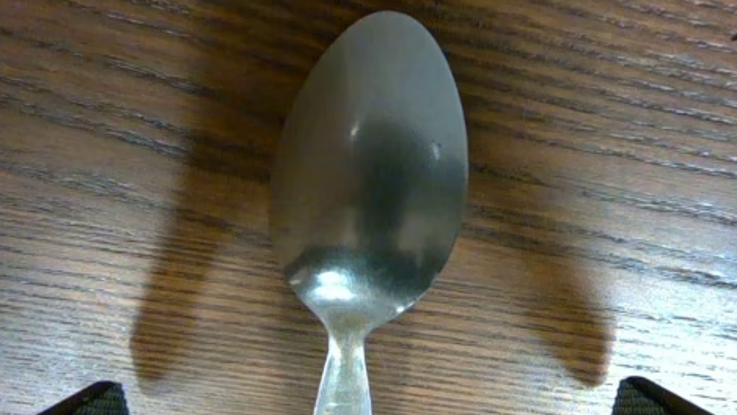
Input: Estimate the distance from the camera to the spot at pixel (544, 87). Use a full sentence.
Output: The spot at pixel (544, 87) appears at a camera distance of 7.7 cm.
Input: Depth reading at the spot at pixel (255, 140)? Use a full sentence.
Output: The camera sees the spot at pixel (255, 140) at a depth of 8.1 cm.
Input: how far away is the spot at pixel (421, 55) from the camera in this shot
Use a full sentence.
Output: In this image, the depth of the spot at pixel (421, 55) is roughly 7.1 cm.
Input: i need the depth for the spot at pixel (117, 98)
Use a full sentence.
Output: From where the picture was taken, the spot at pixel (117, 98) is about 7.9 cm away.
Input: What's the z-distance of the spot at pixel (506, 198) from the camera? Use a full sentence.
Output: Relative to the camera, the spot at pixel (506, 198) sits at a depth of 8.4 cm.
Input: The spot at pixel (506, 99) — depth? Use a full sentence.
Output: The spot at pixel (506, 99) appears at a camera distance of 7.8 cm.
